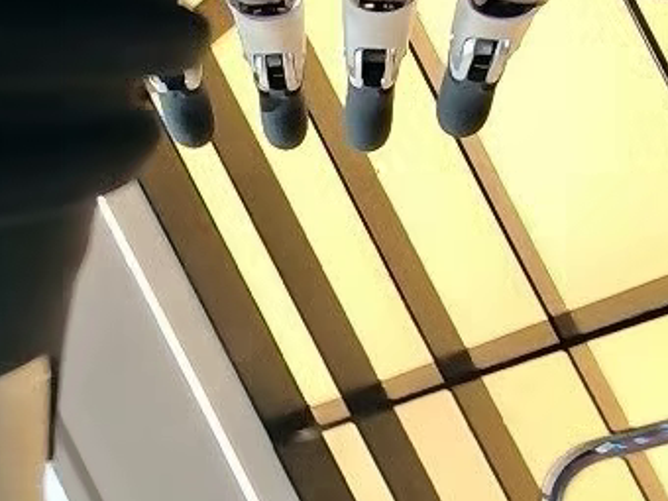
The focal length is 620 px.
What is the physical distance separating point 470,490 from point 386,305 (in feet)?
1.05

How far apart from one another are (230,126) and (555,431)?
65.6cm

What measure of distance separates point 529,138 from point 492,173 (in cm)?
6.4

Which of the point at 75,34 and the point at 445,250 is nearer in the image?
the point at 75,34

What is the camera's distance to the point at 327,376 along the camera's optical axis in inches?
40.72

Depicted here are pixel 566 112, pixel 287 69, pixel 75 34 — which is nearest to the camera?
pixel 75 34

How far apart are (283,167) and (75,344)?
398 mm

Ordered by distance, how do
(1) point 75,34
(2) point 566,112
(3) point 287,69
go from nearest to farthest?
(1) point 75,34
(3) point 287,69
(2) point 566,112

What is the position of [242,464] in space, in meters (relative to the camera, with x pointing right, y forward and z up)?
(-0.145, 0.957, -0.341)

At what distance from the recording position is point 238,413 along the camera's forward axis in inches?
38.37

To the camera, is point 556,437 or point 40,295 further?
point 556,437

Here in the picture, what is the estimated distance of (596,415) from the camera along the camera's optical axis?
34.44 inches

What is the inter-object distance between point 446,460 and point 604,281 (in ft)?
1.19

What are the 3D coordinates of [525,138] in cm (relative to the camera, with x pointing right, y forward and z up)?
(23.6, 81.1, 13.7)

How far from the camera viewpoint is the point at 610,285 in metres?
0.83

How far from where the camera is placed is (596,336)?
842 mm

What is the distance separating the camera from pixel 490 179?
847mm

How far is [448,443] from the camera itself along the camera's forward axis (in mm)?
963

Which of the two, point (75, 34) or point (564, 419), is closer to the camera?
point (75, 34)

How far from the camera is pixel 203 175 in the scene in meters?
1.02

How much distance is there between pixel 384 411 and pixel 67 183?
0.98 meters

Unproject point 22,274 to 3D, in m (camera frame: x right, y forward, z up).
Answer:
(-0.031, 0.059, -0.002)

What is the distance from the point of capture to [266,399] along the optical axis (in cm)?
101.1
